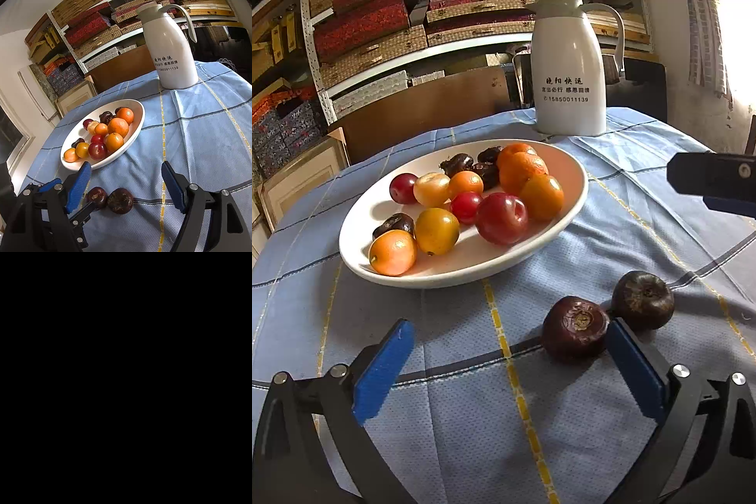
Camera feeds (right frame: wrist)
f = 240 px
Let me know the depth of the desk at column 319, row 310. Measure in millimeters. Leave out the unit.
181
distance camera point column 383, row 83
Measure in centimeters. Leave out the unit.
81.4
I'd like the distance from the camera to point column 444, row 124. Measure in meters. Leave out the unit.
0.998
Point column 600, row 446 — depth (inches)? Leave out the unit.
3.3
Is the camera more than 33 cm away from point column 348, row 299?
no
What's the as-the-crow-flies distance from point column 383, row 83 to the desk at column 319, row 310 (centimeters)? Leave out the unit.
114.0
